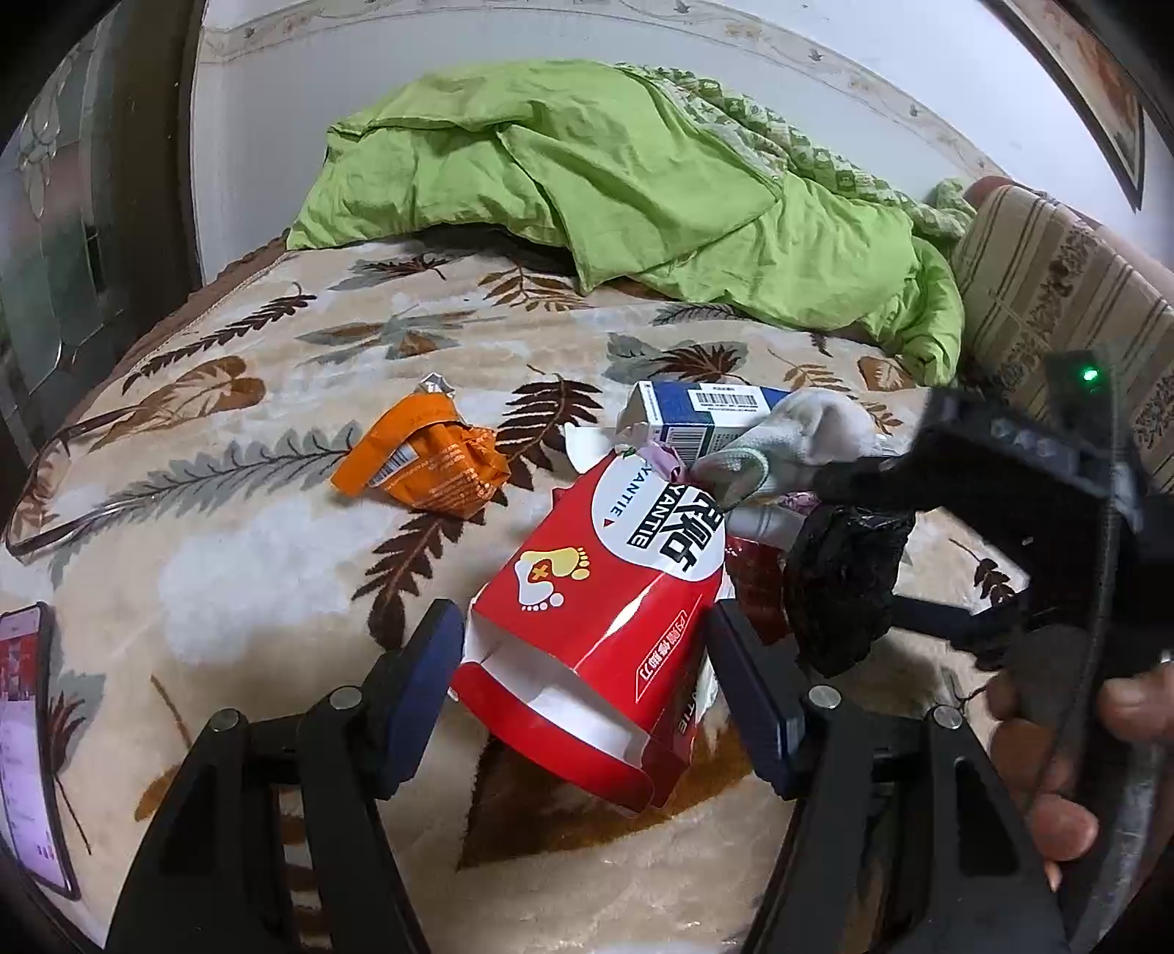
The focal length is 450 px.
Input: If you reflected this image in a mirror held along its side edge, would the reflection show the orange snack wrapper at 426,470 to the right or left of the grey-white sock at 793,441?
1: left 2: right
Output: 2
Input: Which way should I push the grey-white sock at 793,441 to get it farther from the orange snack wrapper at 426,470: right or left, from the camera's view?
1: left 2: right
Output: 2
